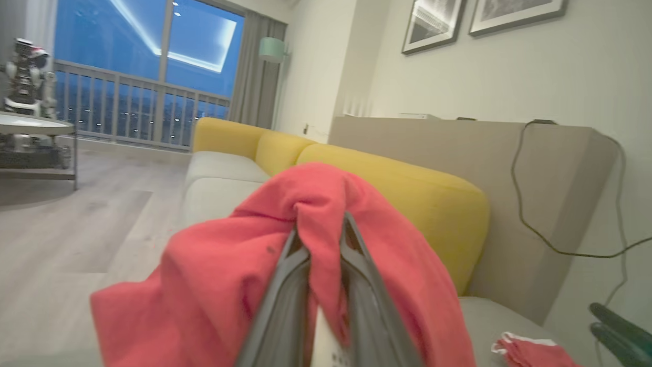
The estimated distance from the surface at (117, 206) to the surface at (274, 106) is 204 centimeters.
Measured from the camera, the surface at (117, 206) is 153 centimeters away.
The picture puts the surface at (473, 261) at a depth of 80 centimeters.
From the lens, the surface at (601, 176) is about 72 centimeters away.
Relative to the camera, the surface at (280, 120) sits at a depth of 284 centimeters.
